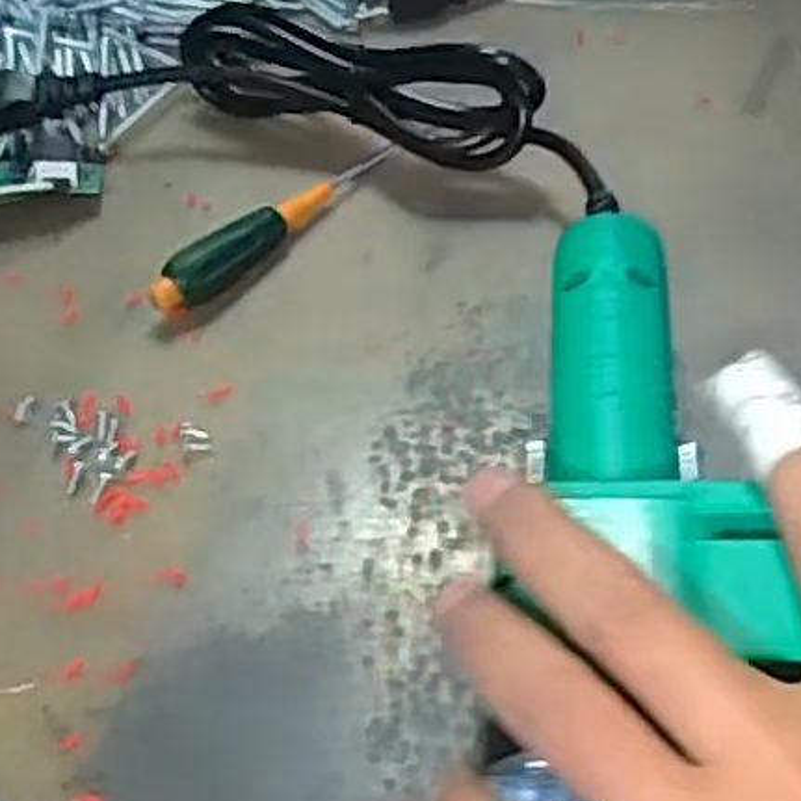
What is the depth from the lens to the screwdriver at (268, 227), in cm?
39.0
